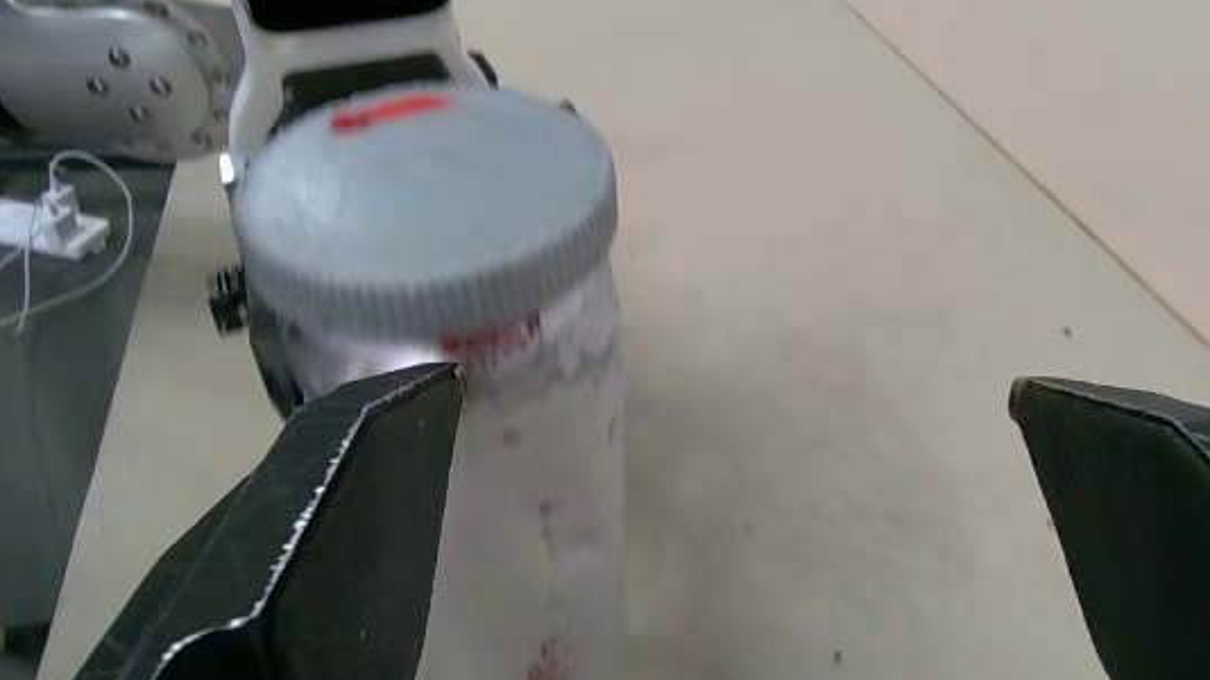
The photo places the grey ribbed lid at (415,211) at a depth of 11 centimetres.
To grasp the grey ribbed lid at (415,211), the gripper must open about 5 centimetres.
